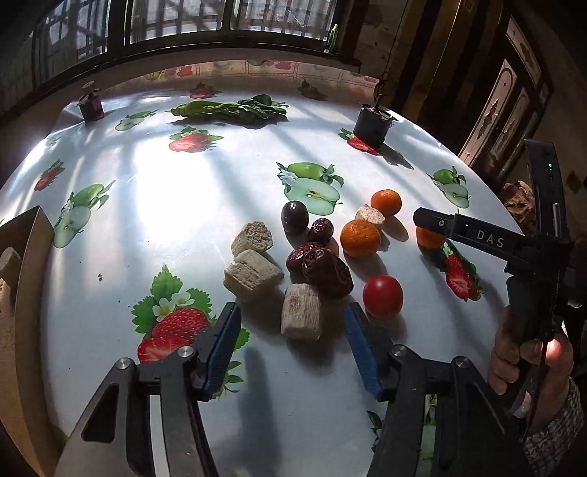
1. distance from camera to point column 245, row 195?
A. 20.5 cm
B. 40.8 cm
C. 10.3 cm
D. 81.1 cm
A
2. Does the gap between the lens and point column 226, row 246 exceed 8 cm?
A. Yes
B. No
A
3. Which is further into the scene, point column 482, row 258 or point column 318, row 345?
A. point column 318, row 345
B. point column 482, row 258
B
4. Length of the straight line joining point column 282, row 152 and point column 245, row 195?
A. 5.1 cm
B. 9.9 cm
B
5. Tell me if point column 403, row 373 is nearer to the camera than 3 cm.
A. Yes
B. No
B
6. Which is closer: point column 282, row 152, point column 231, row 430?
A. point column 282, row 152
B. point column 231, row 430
B
